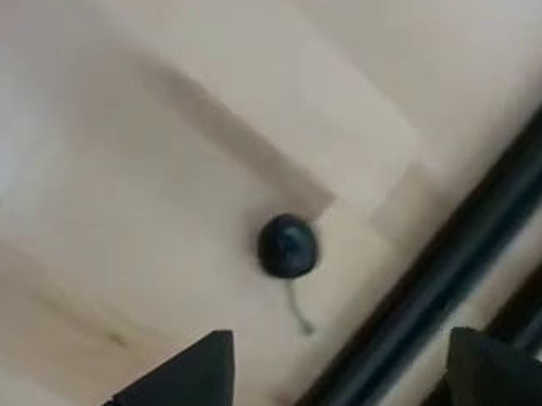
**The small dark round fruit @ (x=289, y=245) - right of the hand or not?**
no

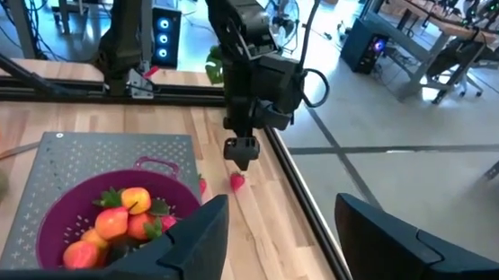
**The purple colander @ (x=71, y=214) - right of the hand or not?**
no

